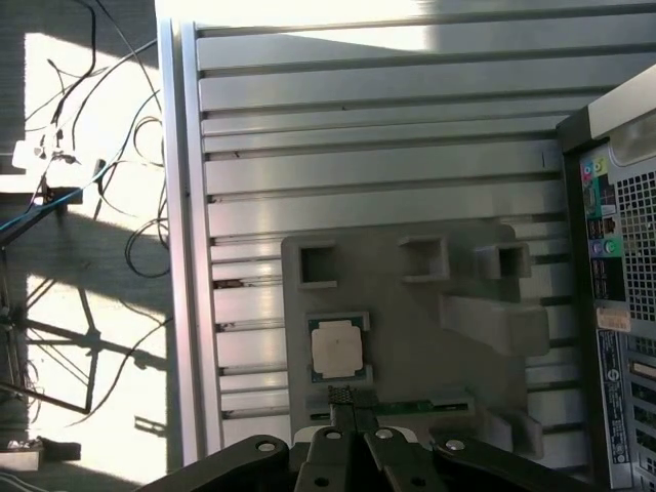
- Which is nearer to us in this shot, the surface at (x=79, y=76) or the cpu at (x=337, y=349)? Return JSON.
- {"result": "cpu at (x=337, y=349)"}
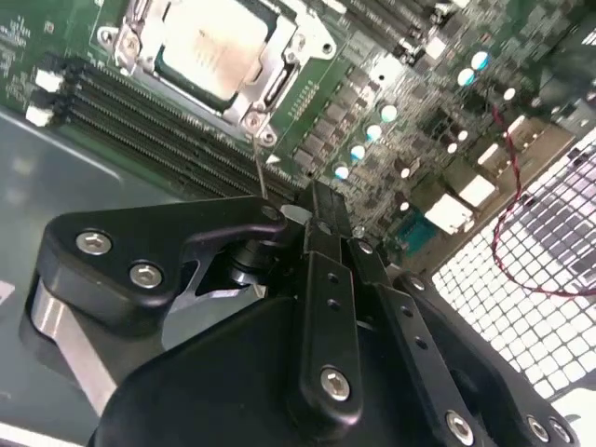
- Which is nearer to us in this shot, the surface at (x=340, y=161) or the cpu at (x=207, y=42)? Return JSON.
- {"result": "cpu at (x=207, y=42)"}
